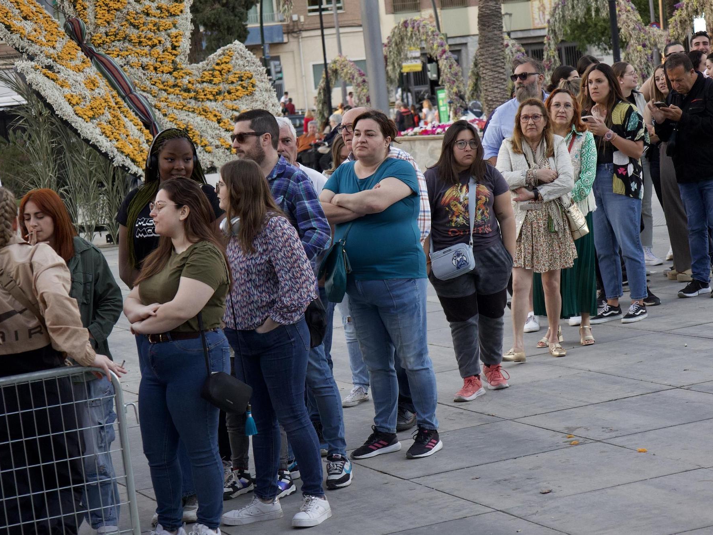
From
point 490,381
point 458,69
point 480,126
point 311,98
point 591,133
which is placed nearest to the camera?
point 490,381

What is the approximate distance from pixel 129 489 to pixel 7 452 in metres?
0.53

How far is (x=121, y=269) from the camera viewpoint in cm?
514

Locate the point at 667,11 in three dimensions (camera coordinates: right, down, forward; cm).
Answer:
(1013, -836, 3152)

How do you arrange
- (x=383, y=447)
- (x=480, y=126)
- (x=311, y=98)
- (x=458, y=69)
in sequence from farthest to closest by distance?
1. (x=311, y=98)
2. (x=458, y=69)
3. (x=480, y=126)
4. (x=383, y=447)

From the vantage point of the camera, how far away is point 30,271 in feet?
13.8

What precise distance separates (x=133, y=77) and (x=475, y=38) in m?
44.4

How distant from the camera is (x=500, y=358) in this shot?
22.3 ft

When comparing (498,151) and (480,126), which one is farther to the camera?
(480,126)

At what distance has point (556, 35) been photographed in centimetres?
3389

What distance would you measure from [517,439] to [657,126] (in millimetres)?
4424

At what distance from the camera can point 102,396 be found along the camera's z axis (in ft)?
13.6

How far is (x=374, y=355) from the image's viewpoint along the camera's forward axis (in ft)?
18.3

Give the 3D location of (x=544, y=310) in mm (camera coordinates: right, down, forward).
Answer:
(1636, 377, 8443)

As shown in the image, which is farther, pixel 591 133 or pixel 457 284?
pixel 591 133

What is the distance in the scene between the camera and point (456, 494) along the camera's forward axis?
487cm

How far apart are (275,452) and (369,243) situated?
1.28 meters

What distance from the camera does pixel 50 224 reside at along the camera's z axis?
4799 millimetres

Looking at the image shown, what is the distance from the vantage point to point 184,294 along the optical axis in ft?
13.8

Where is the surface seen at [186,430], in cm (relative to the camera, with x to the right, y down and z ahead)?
(-75, 72, 432)

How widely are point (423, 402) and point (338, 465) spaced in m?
0.68

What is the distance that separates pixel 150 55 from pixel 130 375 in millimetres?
7971

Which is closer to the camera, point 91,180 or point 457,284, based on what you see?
point 457,284
